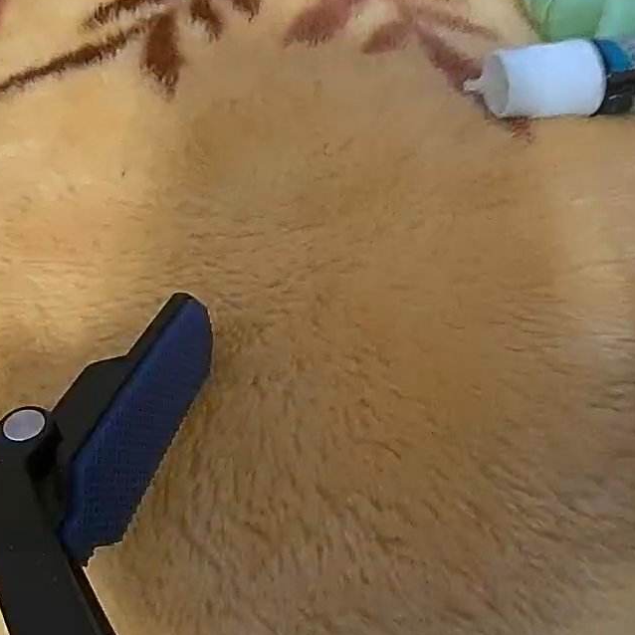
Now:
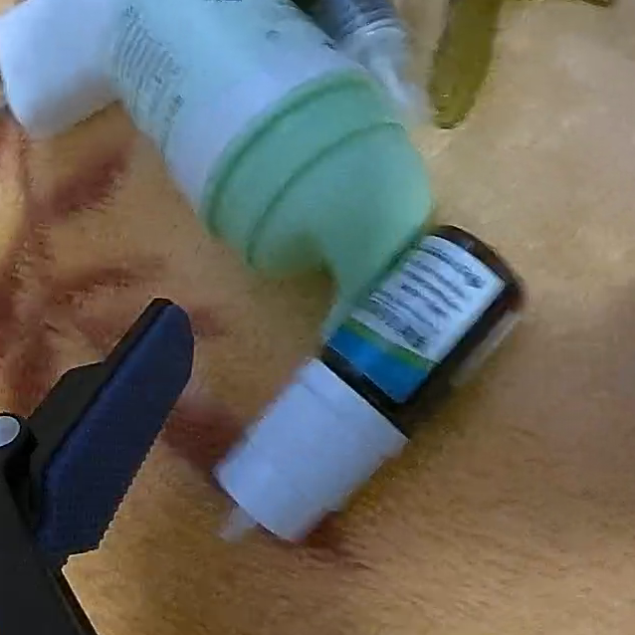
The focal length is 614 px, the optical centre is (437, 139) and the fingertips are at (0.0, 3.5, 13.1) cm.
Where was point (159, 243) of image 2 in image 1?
out of view
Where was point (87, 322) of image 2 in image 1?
[403, 3]
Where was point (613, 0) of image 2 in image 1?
out of view
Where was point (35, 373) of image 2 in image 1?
[347, 4]
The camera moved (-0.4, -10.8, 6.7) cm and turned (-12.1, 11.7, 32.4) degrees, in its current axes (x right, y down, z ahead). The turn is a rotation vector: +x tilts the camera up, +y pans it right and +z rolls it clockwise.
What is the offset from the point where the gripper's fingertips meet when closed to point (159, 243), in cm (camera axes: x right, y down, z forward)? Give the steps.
Same point in image 1: out of view, so can't triangulate
Depth by eye ≈ 13.6 cm
Right of the camera ≈ -6.7 cm
Down from the camera ≈ 2.5 cm
Offset = (right, down, depth) − fingertips = (-6.7, 2.5, 13.6) − (0.0, 3.5, 13.1) = (-6.7, -1.0, 0.5) cm
Would the fingertips close on that exact spot? no
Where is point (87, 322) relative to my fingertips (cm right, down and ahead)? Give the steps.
Same point in image 1: (403, 3)
Lens distortion: too large to triangulate
Depth by eye ≈ 12.5 cm
Right of the camera ≈ -8.4 cm
Down from the camera ≈ 4.4 cm
Offset = (right, down, depth) − fingertips = (-8.4, 4.4, 12.5) − (0.0, 3.5, 13.1) = (-8.4, 0.9, -0.6) cm
Would the fingertips close on that exact spot? no
